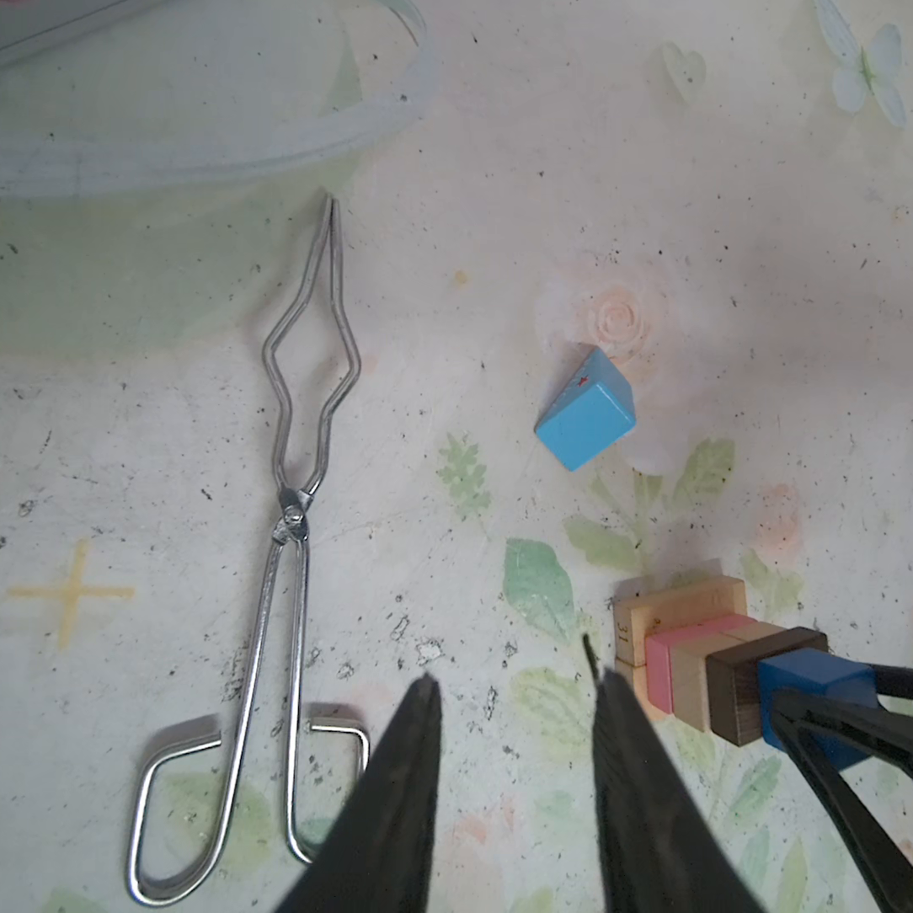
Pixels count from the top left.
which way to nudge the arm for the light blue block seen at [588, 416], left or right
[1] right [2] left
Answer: 1
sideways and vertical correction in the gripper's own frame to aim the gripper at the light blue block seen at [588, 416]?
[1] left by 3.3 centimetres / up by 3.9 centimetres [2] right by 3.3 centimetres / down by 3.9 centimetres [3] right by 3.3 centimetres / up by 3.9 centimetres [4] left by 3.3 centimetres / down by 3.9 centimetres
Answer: 2
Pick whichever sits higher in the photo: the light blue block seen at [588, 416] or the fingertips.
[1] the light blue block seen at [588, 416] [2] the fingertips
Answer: 1
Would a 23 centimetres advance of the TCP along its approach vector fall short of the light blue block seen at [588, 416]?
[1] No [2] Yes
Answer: 1
